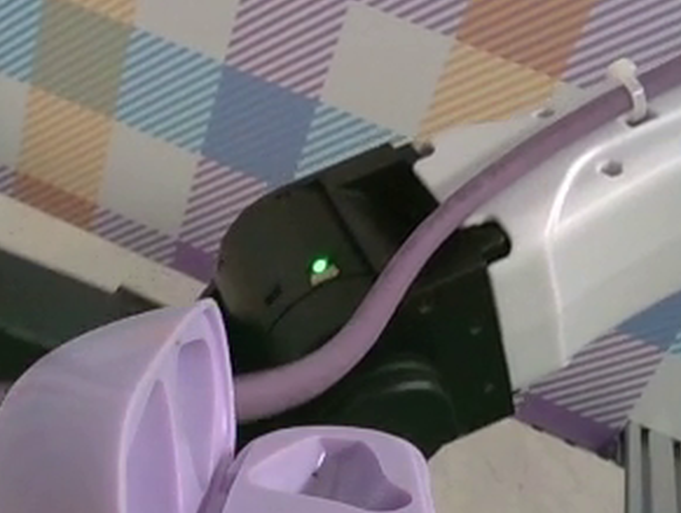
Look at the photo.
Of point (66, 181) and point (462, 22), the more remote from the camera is point (66, 181).
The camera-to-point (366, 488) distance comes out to 84 mm.
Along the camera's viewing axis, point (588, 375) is 805 mm out.
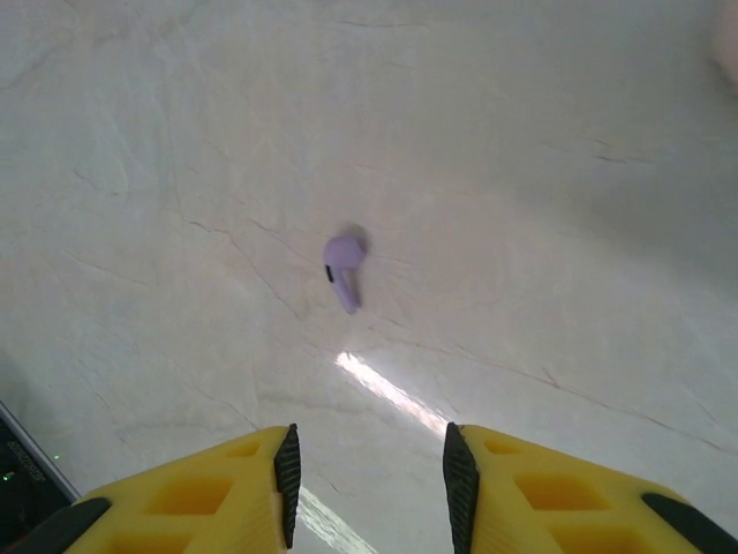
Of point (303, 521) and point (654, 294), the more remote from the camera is point (303, 521).
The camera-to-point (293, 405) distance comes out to 221 mm.
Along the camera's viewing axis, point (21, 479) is 334 mm out.
